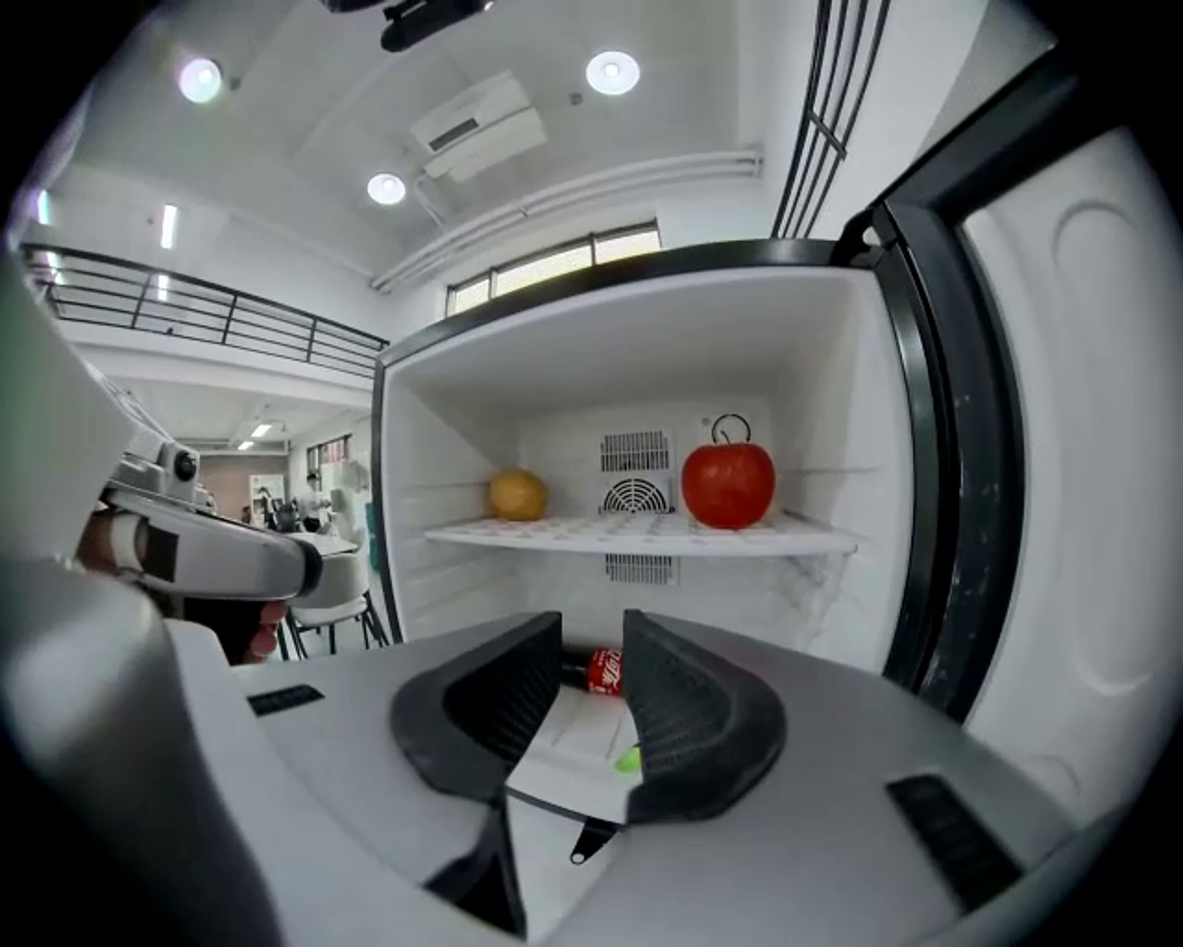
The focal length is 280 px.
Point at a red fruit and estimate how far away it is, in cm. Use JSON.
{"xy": [729, 481], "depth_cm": 20.2}
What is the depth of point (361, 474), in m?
3.816
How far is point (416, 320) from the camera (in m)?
3.774
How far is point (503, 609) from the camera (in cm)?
35.6
